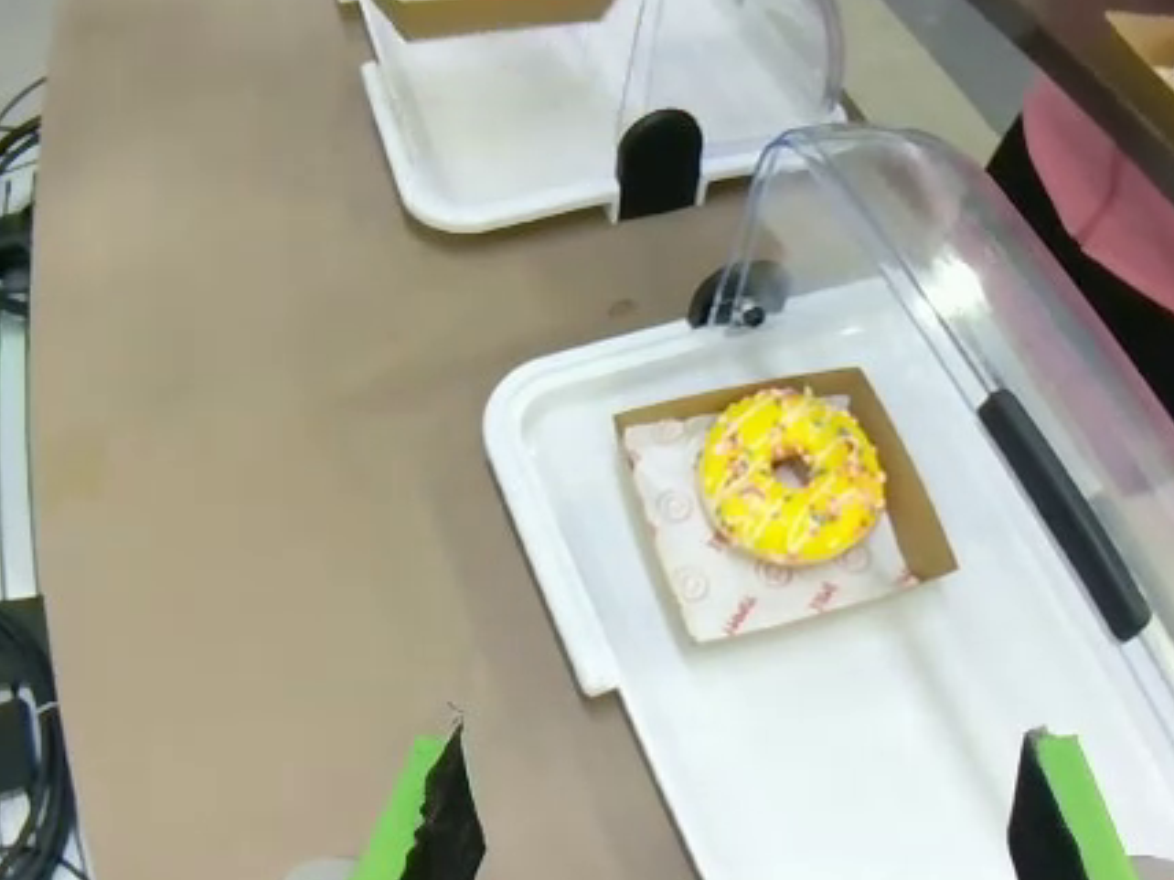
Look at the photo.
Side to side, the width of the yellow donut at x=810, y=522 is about 9.2 cm.
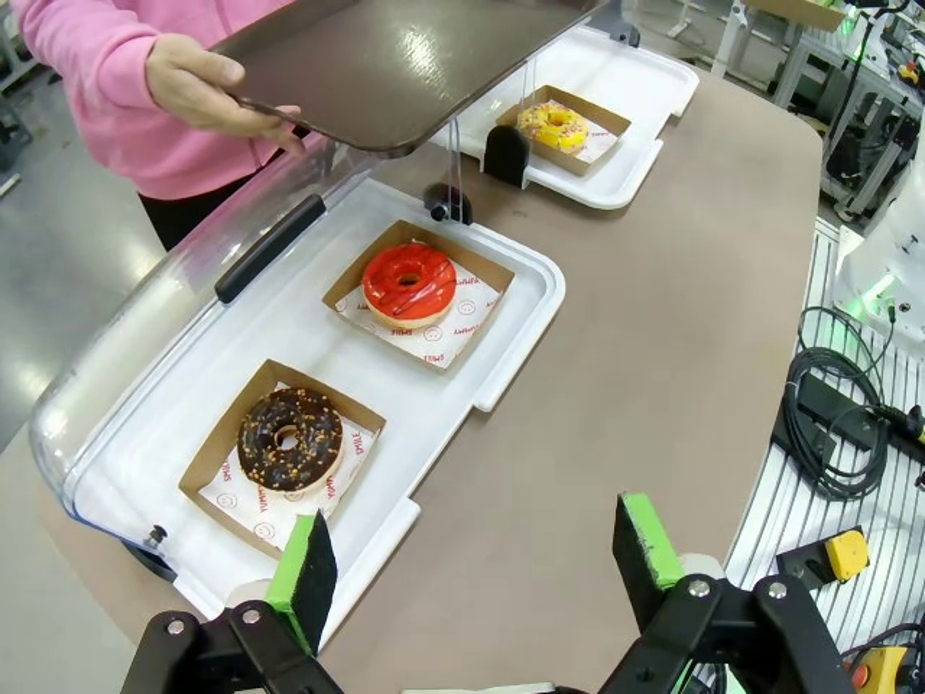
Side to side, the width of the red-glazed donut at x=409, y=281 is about 8.9 cm.
